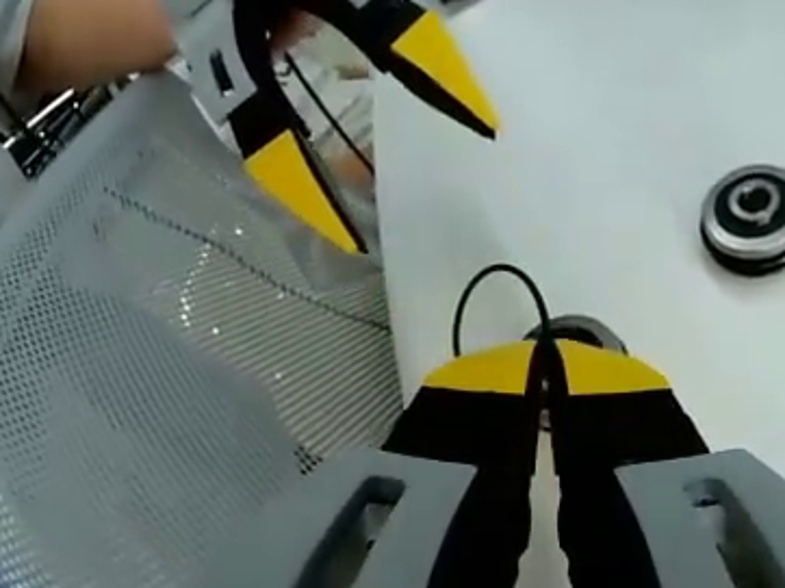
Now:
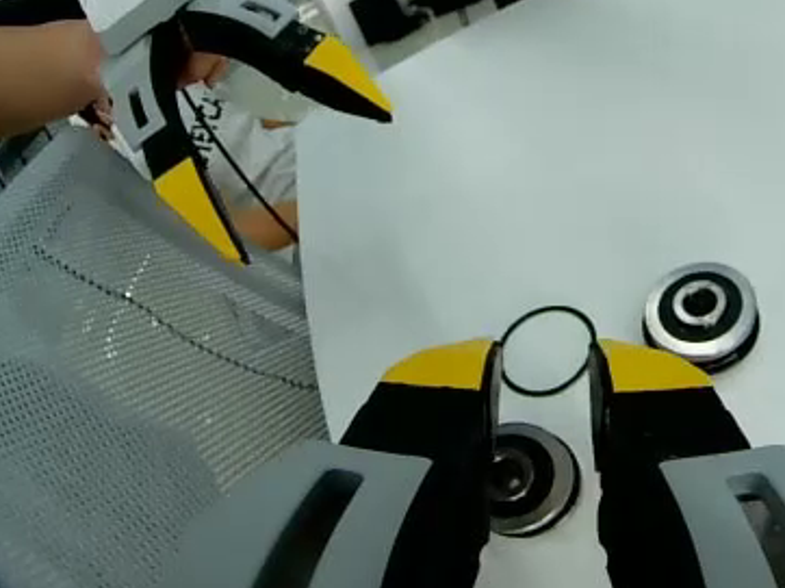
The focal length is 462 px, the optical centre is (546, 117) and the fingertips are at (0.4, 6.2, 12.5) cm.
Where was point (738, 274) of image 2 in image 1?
out of view
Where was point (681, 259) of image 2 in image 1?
[737, 163]
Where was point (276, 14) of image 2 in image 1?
out of view
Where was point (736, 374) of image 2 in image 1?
out of view
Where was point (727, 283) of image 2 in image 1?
[781, 183]
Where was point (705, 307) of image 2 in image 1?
[760, 204]
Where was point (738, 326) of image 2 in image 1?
out of view
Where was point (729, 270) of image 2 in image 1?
[783, 171]
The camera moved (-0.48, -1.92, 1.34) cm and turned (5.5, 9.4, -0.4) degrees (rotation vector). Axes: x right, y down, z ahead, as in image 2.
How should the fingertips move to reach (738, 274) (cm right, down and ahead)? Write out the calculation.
In image 1: out of view, so can't triangulate
Depth ≈ 15.3 cm
Right of the camera ≈ 7.1 cm
Down from the camera ≈ 5.8 cm
Offset = (right, down, depth) − fingertips = (7.1, 5.8, 15.3) − (0.4, 6.2, 12.5) = (6.7, -0.4, 2.8) cm
Is that point where the fingertips would close? no
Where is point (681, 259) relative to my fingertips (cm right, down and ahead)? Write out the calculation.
In image 1: (737, 163)
Lens distortion: too large to triangulate
Depth ≈ 18.9 cm
Right of the camera ≈ 5.9 cm
Down from the camera ≈ 6.2 cm
Offset = (right, down, depth) − fingertips = (5.9, 6.2, 18.9) − (0.4, 6.2, 12.5) = (5.5, 0.0, 6.4) cm
Is that point where the fingertips would close? no
